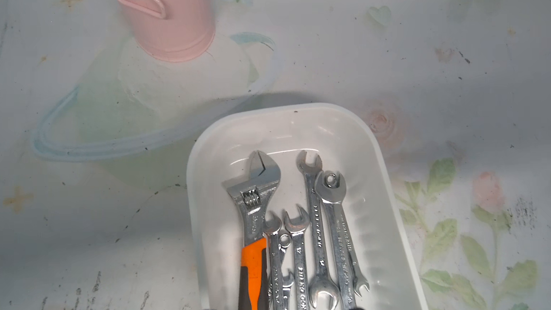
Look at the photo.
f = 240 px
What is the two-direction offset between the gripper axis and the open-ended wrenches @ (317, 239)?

You'd move 0.037 metres to the right and 0.083 metres down.

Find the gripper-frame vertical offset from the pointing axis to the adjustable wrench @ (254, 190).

For the arm to point straight at the adjustable wrench @ (254, 190), its up/down shift in the gripper's own frame is 0.041 metres down.

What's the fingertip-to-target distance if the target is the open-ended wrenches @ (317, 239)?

Looks like 0.160 metres.

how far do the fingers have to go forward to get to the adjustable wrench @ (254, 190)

0.154 metres more.

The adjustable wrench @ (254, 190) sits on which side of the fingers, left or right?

Easy: left.

